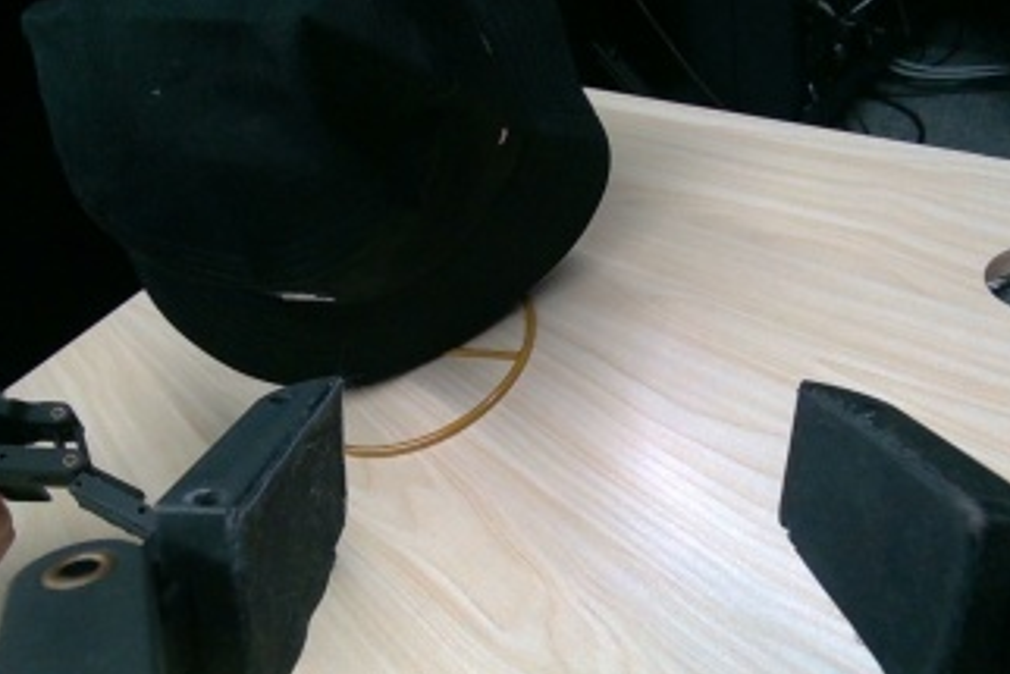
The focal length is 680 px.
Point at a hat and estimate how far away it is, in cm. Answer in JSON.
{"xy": [321, 167], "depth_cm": 24.5}
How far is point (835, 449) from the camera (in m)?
0.086
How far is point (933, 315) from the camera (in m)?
0.324
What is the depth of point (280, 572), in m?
0.075
